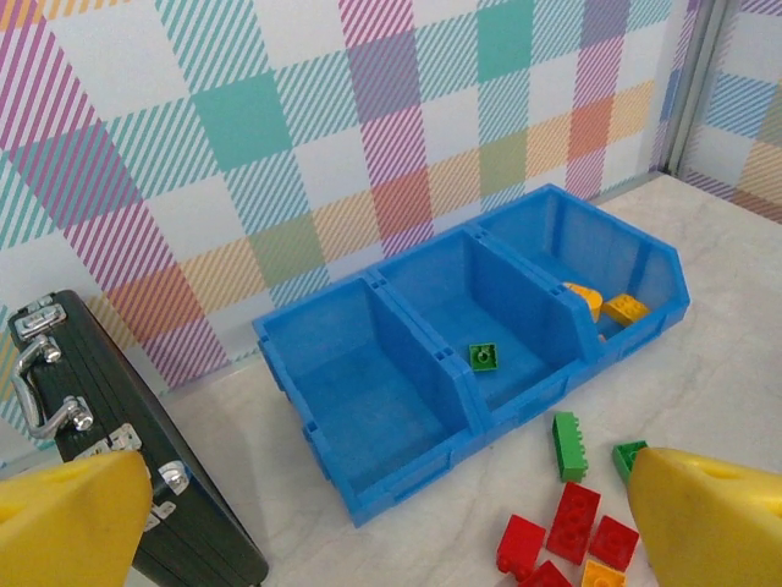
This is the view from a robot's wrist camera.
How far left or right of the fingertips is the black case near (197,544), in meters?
left: 0.136 metres
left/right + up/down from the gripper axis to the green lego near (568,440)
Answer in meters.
right: 0.186 metres, down: 0.271 metres
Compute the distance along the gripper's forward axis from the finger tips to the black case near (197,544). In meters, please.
0.163 metres
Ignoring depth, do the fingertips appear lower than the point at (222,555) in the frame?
no
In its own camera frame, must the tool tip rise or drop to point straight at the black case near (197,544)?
down
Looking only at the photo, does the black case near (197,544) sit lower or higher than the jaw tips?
lower
